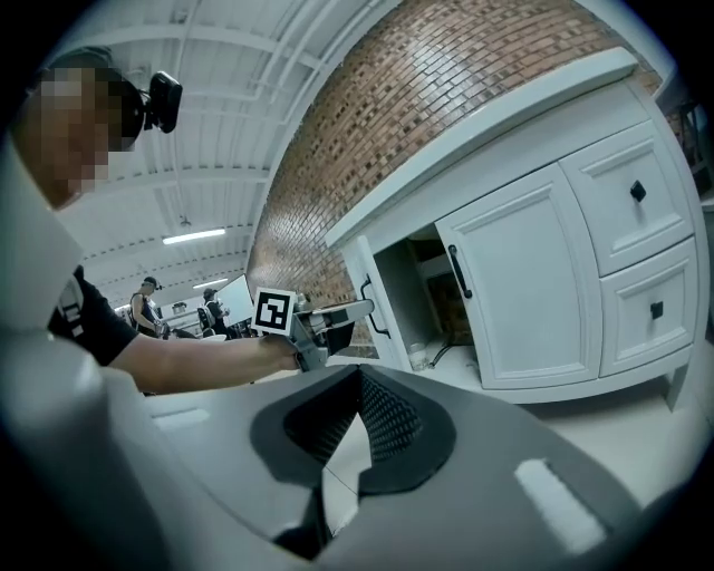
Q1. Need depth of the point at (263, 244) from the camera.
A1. ~3.039 metres

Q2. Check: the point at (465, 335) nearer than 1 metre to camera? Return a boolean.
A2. True

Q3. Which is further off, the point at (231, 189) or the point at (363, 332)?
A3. The point at (231, 189)

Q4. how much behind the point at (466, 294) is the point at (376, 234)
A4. ~0.154 metres

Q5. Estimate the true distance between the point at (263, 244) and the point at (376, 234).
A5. ~3.265 metres

